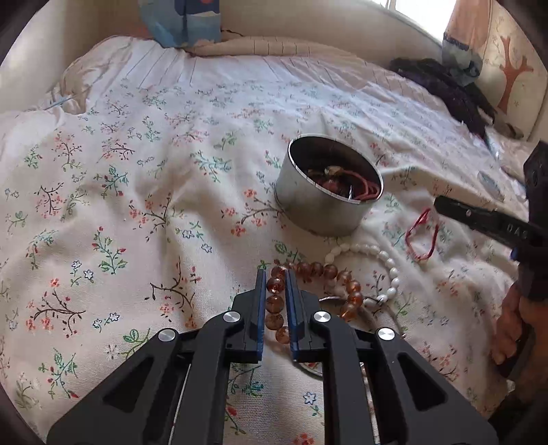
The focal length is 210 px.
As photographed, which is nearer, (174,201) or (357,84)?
(174,201)

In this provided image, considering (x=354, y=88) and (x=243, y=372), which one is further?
(x=354, y=88)

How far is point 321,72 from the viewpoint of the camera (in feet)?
1.815

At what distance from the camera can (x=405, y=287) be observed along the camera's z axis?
0.155 m

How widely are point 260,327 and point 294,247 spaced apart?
0.331 ft

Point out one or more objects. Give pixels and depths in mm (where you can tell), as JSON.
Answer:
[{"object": "amber bead bracelet", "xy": [346, 281]}, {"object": "round metal tin", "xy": [325, 192], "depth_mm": 154}, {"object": "white bead bracelet", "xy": [378, 254]}]

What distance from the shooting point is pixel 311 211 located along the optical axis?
0.176 metres

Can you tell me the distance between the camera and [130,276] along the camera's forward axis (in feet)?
0.458

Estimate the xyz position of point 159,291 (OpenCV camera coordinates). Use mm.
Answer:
(-85, 52, 137)

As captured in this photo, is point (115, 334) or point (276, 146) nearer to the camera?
point (115, 334)

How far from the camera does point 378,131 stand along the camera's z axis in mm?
296

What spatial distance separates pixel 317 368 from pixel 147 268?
0.486 feet

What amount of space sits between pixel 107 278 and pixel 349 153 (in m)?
0.270

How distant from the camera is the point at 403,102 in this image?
511 millimetres

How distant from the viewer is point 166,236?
16.5 cm

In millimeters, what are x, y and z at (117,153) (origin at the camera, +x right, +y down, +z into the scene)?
(-186, -84, 195)

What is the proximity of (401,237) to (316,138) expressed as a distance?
0.139 metres

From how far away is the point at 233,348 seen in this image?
6.2 cm
